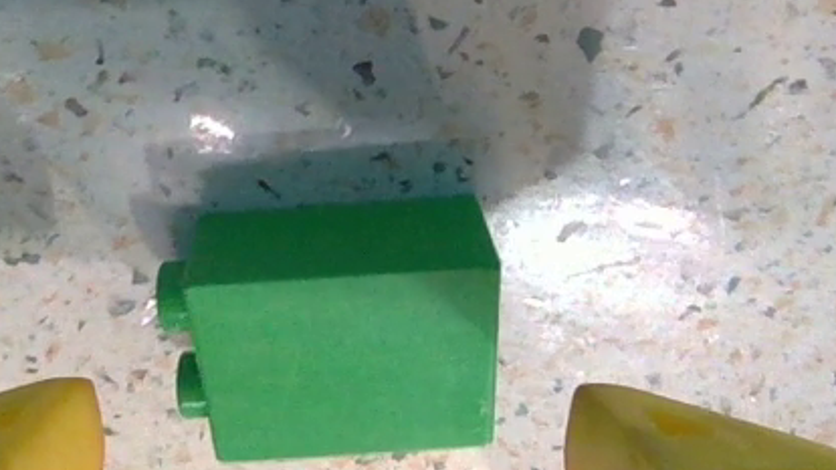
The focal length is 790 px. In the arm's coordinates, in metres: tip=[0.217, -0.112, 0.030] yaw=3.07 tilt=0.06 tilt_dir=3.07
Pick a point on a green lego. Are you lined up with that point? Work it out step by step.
Green lego: pixel (342, 325)
Going straight down, the gripper lands at: (328, 371)
Offset right in the picture ≈ 0.002 m
Offset up in the picture ≈ 0.007 m
Picture right, in the arm's axes = (cos(yaw), sin(yaw)) = (cos(3.07), sin(3.07)) = (-0.997, 0.072)
Picture up, in the arm's axes = (-sin(yaw), cos(yaw)) = (-0.072, -0.997)
Move = offset right × picture right + offset up × picture up = 0.002 × (-0.997, 0.072) + 0.007 × (-0.072, -0.997) = (-0.002, -0.007) m
New position = tip + move = (0.217, -0.112) + (-0.002, -0.007) = (0.215, -0.119) m
Length of the move = √((-0.002)² + (-0.007)²) = 0.007 m
Lined up (within 0.02 m)? 0.007 < 0.02, so yes
